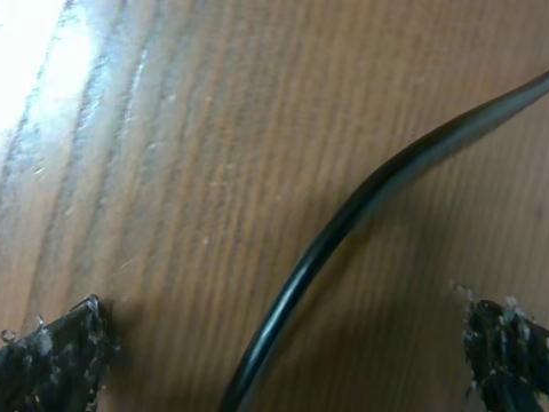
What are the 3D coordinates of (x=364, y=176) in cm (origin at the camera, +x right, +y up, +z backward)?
(2.7, 0.9, -11.1)

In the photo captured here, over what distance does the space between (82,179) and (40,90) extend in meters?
0.023

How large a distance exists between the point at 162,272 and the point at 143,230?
0.042ft

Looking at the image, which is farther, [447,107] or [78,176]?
[447,107]

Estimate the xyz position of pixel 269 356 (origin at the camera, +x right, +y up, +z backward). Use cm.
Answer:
(-0.2, -4.5, -11.1)

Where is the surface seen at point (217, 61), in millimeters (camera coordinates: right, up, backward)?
(-15, 38, -97)

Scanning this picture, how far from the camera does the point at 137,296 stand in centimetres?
10.1

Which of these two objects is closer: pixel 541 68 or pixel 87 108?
pixel 87 108

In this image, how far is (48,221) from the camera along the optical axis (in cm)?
9.3

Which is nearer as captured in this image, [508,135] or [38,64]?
[38,64]

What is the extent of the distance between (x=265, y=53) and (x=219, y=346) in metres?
0.084

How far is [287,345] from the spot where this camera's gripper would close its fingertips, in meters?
0.020

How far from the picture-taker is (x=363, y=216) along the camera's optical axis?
0.363 ft

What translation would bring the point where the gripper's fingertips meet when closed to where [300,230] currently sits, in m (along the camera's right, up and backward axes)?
(0.008, 0.027, -0.014)

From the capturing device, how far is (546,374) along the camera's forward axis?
0.222ft

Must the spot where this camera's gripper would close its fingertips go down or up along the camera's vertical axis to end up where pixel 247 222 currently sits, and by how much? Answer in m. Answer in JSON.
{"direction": "up", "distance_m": 0.030}

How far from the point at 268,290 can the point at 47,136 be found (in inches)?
2.78

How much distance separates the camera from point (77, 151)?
0.092m

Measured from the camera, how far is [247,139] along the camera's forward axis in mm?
102

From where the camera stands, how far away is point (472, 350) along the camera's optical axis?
87mm

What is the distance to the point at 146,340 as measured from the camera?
10.4cm

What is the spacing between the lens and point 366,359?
120 millimetres

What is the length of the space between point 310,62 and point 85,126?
0.061 meters

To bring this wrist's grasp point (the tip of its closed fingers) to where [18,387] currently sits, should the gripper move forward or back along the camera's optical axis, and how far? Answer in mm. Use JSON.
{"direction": "back", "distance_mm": 26}
